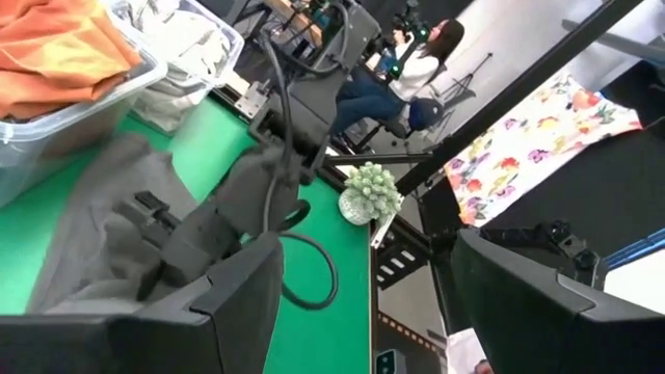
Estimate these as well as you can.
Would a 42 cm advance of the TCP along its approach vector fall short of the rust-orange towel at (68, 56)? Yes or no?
No
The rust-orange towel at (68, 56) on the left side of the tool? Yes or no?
Yes
